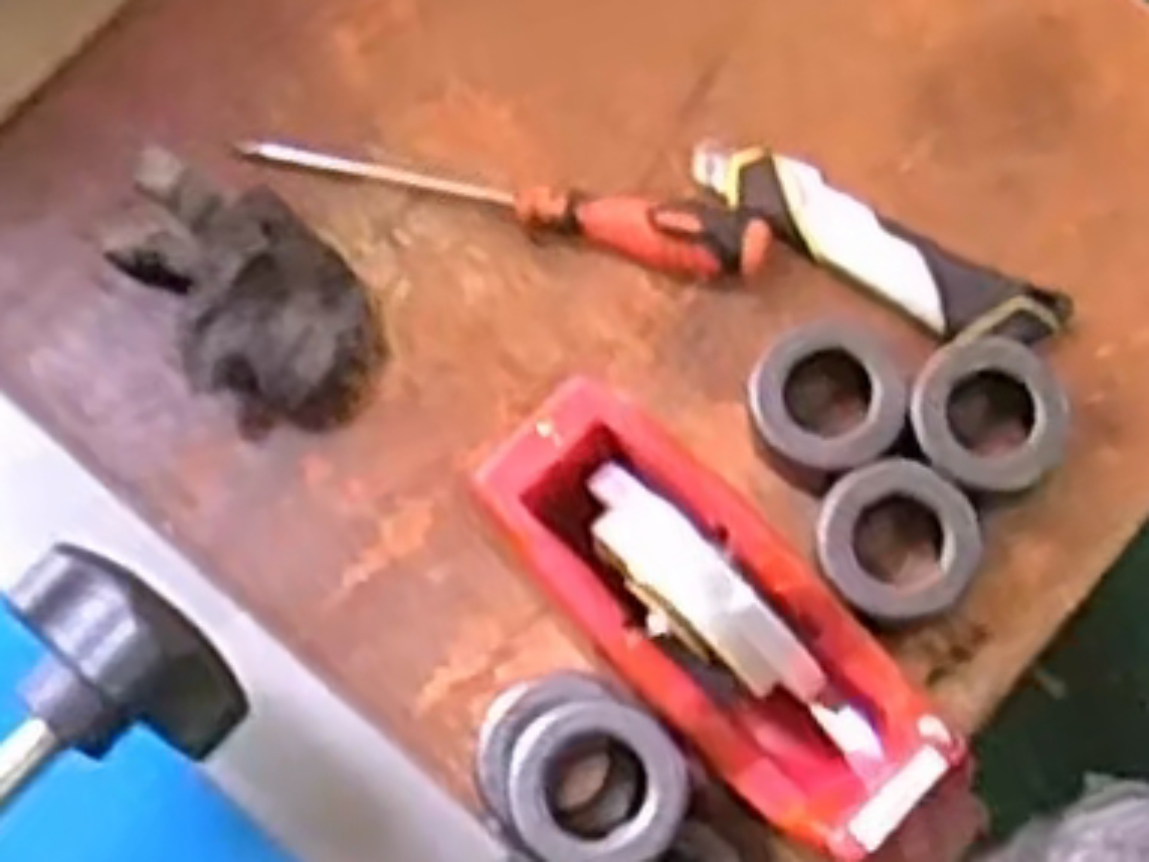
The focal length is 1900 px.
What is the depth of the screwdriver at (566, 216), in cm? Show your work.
Opposite edges: (240, 158), (774, 236)
Real size parallel to the image plane ≈ 22.2 cm
Size in the image = √((774 - 240)² + (236 - 158)²) = 540 px
Distance from the camera = focal length · real size / size in the image = 1900 · 22.2 / 540 = 78.1 cm
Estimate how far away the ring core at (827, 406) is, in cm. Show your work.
Opposite edges: (819, 323), (819, 490)
Real size parallel to the image plane ≈ 6.6 cm
Size in the image = 490 - 323 = 167 px
Distance from the camera = focal length · real size / size in the image = 1900 · 6.6 / 167 = 75.1 cm
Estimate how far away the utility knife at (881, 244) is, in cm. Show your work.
Opposite edges: (690, 155), (1047, 338)
Real size parallel to the image plane ≈ 16.6 cm
Size in the image = √((1047 - 690)² + (338 - 155)²) = 401 px
Distance from the camera = focal length · real size / size in the image = 1900 · 16.6 / 401 = 78.7 cm
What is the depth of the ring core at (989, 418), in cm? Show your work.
Opposite edges: (991, 335), (991, 500)
Real size parallel to the image plane ≈ 6.5 cm
Size in the image = 500 - 335 = 165 px
Distance from the camera = focal length · real size / size in the image = 1900 · 6.5 / 165 = 74.8 cm
